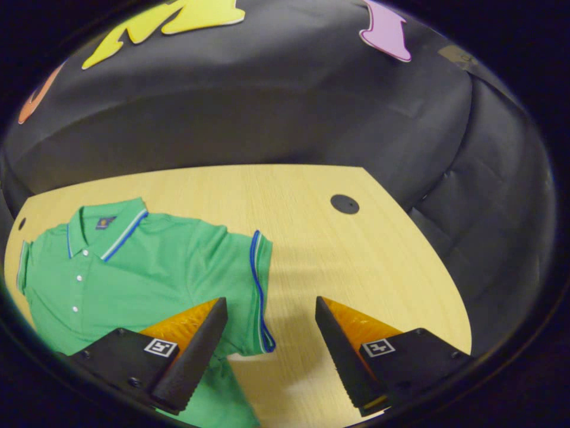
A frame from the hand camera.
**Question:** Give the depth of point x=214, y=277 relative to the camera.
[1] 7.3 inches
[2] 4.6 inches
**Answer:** [1] 7.3 inches

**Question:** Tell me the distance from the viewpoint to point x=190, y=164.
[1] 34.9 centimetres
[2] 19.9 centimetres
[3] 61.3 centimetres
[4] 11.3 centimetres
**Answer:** [1] 34.9 centimetres

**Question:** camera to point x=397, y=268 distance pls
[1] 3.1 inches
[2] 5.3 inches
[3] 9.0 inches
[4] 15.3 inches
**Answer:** [3] 9.0 inches

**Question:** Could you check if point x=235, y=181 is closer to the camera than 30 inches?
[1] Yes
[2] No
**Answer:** [1] Yes

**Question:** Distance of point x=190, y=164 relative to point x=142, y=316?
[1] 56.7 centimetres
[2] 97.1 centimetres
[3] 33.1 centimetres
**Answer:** [3] 33.1 centimetres

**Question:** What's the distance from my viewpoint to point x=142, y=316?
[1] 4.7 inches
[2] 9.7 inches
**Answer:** [1] 4.7 inches

